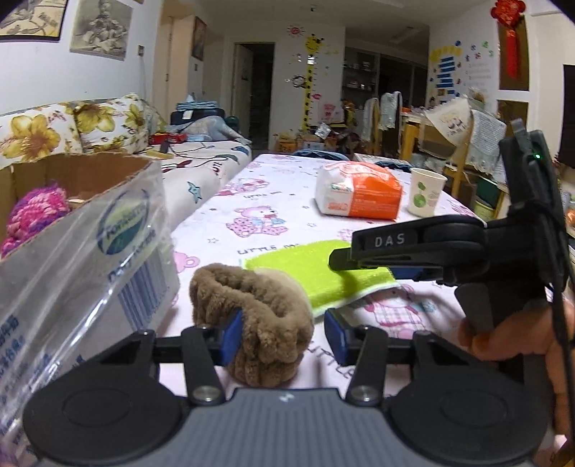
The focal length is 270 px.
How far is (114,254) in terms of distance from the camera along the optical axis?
8.8cm

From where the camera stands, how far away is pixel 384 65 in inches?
120.05

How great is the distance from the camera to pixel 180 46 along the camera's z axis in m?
1.81

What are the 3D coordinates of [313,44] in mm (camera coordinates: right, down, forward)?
(356, -2637, 2655)

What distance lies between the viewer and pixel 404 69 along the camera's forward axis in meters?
3.01

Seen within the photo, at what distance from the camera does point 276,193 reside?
1.312ft

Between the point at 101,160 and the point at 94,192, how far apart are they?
0.02 m

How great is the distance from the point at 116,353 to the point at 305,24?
3815mm

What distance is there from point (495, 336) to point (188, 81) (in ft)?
8.90

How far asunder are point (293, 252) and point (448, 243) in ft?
0.42

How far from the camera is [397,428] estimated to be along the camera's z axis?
0.148 feet

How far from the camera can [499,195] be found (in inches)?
43.44

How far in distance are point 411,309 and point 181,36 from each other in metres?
2.80

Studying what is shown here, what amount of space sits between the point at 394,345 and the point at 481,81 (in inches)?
89.60

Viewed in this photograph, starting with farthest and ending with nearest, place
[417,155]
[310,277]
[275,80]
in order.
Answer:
1. [275,80]
2. [417,155]
3. [310,277]

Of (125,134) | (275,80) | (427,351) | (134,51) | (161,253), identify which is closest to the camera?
(427,351)

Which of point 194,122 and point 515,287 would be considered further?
point 194,122

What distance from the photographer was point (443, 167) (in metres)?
1.44

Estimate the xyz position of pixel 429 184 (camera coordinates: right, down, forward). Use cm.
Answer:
(20.8, -9.9, 34.2)

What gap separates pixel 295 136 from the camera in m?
3.26

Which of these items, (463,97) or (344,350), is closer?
(344,350)

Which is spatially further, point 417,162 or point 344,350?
point 417,162

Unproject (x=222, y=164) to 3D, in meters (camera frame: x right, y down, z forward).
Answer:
(-0.240, -0.335, 0.967)
